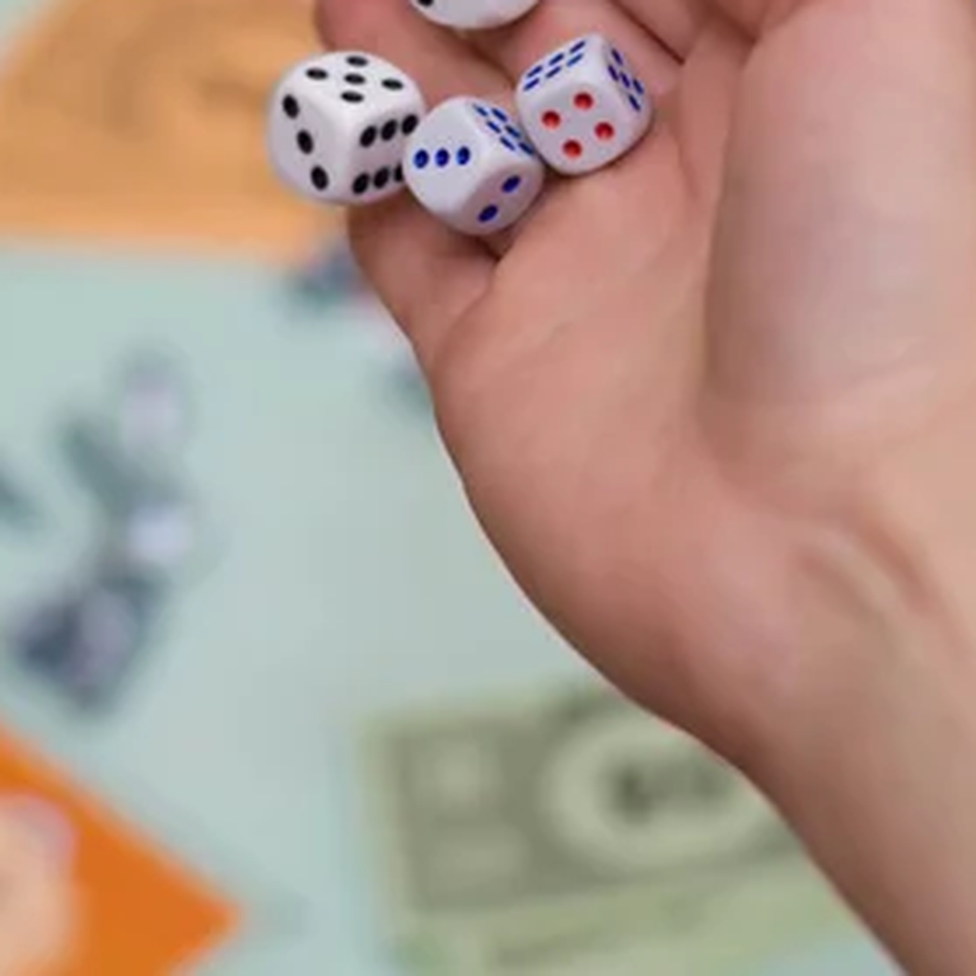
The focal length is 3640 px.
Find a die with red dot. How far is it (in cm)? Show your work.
Pixel: (582, 106)
Endpoints: (575, 173), (592, 36)
Span in pixels = √((592 - 575)² + (173 - 36)²) = 138 px
Actual span ≈ 1.7 cm
Distance = focal length × actual span / span in pixels = 3640 × 1.7 / 138 = 44.8 cm
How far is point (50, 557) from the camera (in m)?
0.559
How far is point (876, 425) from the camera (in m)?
0.411
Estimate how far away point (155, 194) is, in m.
0.592
